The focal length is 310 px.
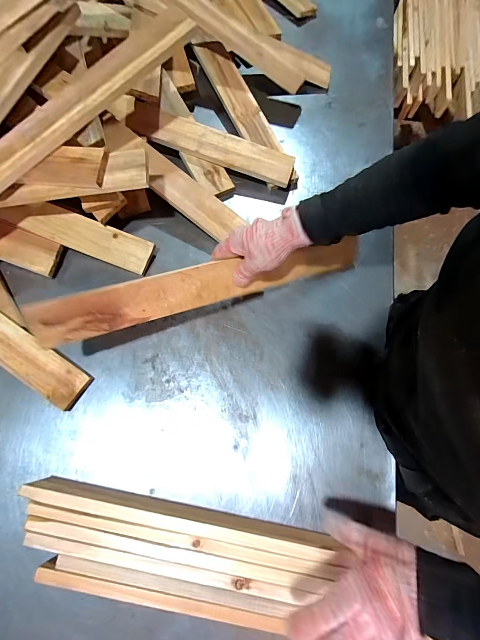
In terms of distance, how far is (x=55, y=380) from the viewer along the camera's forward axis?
1.538 ft

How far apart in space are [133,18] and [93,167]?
0.376 meters

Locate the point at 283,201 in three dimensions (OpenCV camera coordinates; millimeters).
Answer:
(87, -238, 625)

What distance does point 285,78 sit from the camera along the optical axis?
65.4cm

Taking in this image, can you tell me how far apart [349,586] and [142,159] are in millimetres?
589

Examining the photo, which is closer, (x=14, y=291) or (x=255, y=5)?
(x=14, y=291)

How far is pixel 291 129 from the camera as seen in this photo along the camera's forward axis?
660 millimetres

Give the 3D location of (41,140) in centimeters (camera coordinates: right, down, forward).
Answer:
(-29.0, -26.3, 45.8)

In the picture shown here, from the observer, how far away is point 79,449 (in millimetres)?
465

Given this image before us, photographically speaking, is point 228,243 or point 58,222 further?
point 58,222

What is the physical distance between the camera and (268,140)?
1.997 ft

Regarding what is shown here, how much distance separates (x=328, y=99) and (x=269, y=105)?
0.130 metres

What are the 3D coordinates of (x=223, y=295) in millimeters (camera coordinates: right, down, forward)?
(-25, -37, 476)

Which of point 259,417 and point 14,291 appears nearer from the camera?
point 259,417

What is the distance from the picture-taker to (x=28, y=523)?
0.384 meters

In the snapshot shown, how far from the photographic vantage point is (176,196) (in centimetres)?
55.1

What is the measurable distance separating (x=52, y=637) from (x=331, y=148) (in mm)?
906

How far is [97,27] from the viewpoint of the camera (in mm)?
575

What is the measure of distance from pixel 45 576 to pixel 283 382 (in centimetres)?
38.2

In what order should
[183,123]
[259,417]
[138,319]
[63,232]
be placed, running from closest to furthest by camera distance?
1. [138,319]
2. [259,417]
3. [63,232]
4. [183,123]

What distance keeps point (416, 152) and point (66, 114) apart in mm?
479

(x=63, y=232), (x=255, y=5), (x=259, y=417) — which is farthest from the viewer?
(x=255, y=5)

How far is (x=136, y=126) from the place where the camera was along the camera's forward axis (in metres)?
0.605
